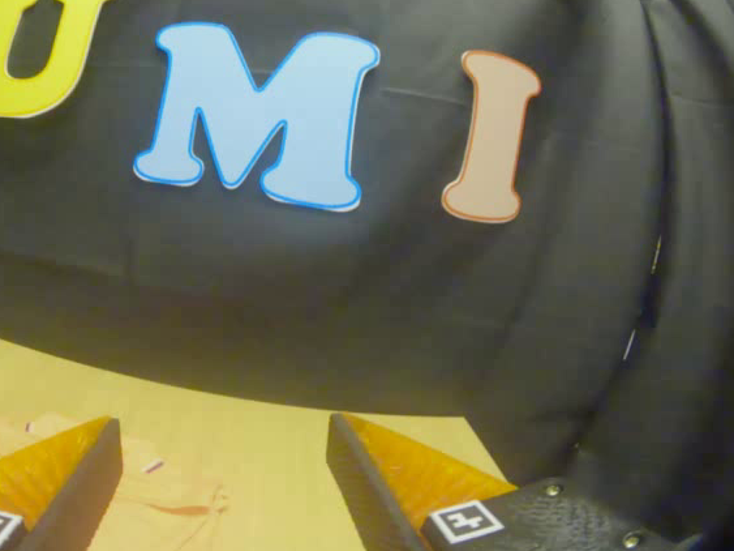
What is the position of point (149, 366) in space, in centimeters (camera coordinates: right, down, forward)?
(-33.8, 17.4, 59.0)

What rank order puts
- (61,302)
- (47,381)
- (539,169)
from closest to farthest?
1. (47,381)
2. (61,302)
3. (539,169)

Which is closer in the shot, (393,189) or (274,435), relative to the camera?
(274,435)

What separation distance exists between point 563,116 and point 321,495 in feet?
2.447

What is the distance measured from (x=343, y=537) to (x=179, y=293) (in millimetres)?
454

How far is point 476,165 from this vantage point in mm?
619

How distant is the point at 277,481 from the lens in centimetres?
45.1

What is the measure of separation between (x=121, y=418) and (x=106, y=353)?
6.62 inches

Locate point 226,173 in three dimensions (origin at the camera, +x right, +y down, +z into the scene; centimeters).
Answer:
(-19.6, -16.7, 55.2)

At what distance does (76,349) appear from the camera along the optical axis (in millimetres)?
555

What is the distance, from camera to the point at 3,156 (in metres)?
0.448

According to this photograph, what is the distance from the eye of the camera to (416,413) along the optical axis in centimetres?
71.1

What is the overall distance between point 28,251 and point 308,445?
0.558 metres

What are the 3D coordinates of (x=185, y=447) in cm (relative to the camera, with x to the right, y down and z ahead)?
(-21.1, 25.6, 45.5)

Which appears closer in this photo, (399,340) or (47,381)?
(47,381)

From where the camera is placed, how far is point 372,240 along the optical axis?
0.622 meters

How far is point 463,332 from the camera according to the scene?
27.15 inches

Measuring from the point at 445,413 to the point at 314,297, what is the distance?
0.353 m

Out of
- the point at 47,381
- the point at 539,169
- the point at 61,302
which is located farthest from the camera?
the point at 539,169

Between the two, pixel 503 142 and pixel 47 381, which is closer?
pixel 47 381

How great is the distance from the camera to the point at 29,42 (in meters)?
0.413

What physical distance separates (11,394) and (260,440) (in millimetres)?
358

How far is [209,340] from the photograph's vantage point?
0.604 meters
